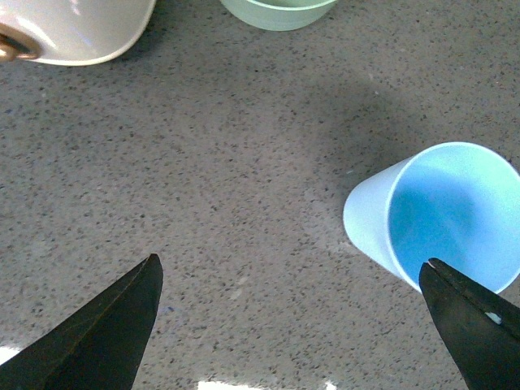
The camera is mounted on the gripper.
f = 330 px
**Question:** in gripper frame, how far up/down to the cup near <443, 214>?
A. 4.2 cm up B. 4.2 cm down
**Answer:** B. 4.2 cm down

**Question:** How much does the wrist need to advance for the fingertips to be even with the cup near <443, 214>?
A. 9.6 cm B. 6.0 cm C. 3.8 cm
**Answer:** A. 9.6 cm

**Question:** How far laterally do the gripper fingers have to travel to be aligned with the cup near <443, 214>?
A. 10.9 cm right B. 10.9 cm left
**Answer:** A. 10.9 cm right

